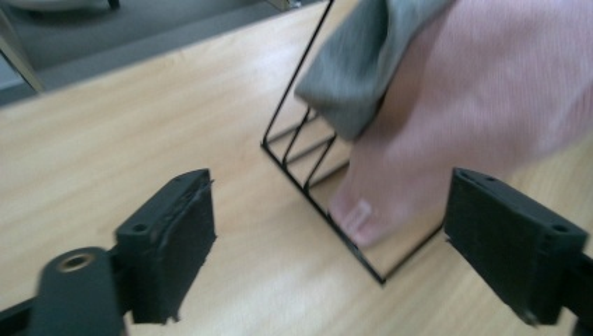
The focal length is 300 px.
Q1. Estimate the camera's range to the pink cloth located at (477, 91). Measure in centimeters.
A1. 12.7

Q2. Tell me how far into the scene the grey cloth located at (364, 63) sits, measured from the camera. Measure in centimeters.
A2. 15.7

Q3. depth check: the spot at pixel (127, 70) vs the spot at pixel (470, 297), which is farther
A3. spot at pixel (127, 70)

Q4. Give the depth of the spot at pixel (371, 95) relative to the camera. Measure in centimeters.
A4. 15.6

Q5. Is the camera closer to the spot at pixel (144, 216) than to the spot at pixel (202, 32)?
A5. Yes

